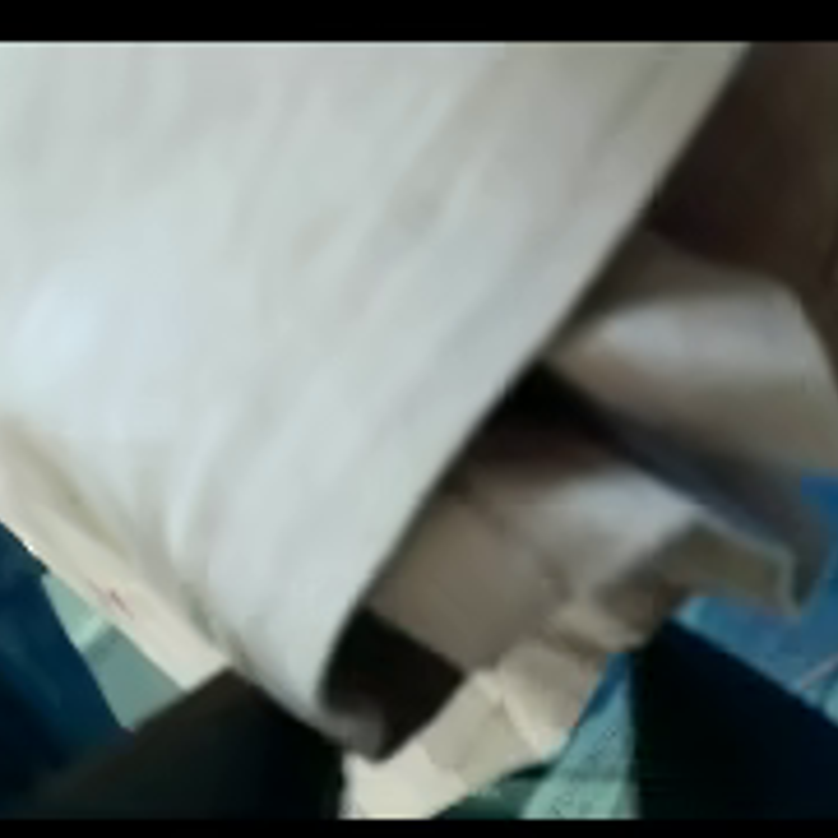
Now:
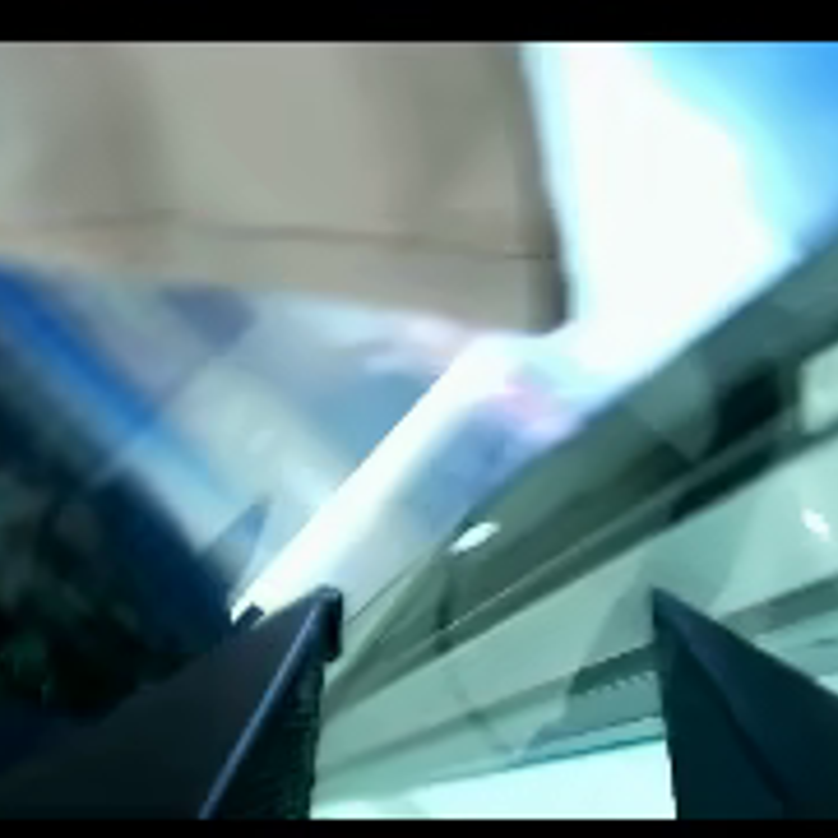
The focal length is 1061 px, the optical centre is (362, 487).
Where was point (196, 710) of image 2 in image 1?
on the gripper
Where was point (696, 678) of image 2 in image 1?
on the gripper
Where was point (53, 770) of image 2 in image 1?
on the gripper
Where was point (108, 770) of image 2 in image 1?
on the gripper
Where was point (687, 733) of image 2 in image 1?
on the gripper
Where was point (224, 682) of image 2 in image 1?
on the gripper
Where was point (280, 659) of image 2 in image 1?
on the gripper
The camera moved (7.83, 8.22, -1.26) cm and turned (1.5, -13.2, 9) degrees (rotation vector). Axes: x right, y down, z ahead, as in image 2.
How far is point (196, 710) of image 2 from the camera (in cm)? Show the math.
Match in image 1: it moves with the camera, so can't triangulate
Depth by eye ≈ 12.0 cm
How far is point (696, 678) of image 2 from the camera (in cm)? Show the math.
Match in image 1: it moves with the camera, so can't triangulate
Depth by eye ≈ 13.8 cm
